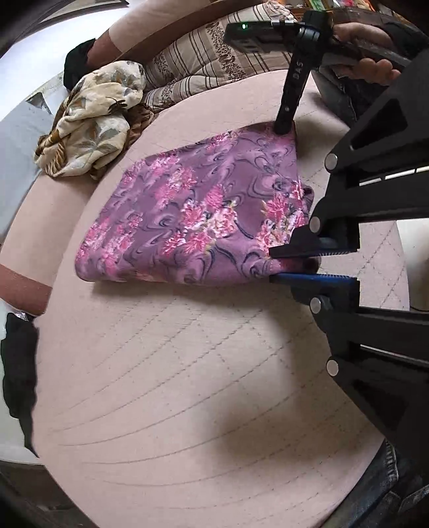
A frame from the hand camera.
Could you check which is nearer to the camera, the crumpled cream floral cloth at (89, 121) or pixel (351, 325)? Closer: pixel (351, 325)
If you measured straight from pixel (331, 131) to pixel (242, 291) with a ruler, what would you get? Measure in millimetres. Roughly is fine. roughly 247 millimeters
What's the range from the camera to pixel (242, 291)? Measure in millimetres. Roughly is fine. The camera is 173 millimeters from pixel (242, 291).
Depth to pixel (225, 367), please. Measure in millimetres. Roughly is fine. Depth: 151 millimeters.
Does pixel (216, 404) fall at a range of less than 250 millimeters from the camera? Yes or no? Yes.
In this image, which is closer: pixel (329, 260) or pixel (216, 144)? I'd say pixel (329, 260).
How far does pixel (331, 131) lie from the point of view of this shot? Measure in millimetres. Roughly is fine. Maybe 203 millimeters.
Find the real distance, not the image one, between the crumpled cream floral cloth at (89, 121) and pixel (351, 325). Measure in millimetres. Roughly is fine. roughly 735 millimeters
